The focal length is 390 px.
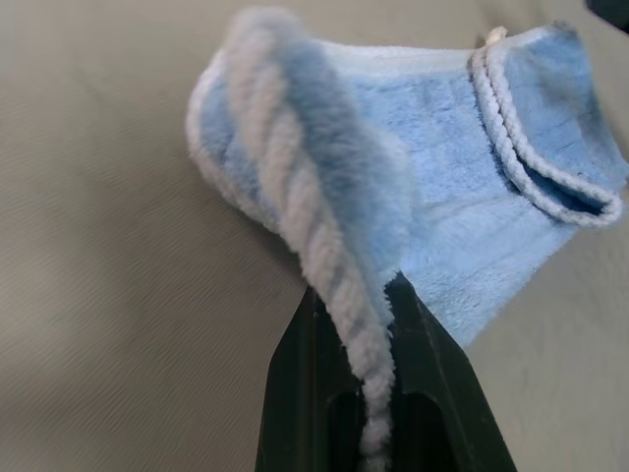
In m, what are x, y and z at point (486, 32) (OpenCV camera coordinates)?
(0.114, -0.136, 0.254)

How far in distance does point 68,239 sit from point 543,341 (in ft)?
0.664

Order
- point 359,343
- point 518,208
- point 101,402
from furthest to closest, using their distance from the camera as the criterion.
point 518,208
point 101,402
point 359,343

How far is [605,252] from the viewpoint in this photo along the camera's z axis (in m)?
0.269

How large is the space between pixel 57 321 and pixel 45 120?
4.9cm

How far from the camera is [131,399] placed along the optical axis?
8.7 centimetres

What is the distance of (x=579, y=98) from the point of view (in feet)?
0.729

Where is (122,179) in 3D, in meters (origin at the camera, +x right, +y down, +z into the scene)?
(-0.049, -0.015, 0.099)

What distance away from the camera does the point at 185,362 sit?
9.5 centimetres

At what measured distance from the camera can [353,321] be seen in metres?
0.065

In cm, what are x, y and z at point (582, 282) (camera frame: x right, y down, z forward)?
(16.3, 2.7, 23.3)

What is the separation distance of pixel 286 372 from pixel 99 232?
62 mm

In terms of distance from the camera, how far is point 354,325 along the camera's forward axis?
6.4 centimetres

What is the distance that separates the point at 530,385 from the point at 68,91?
205 mm

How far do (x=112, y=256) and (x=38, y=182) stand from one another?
0.024m

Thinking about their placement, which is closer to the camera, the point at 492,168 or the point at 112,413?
the point at 112,413

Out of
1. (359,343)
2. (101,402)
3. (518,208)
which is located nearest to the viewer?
(359,343)

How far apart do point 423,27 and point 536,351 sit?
178mm

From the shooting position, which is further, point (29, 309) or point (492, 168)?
point (492, 168)

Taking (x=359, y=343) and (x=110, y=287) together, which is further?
(x=110, y=287)

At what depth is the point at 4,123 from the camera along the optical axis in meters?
0.089

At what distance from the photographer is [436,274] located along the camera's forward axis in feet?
0.376

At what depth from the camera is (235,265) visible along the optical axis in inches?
4.23
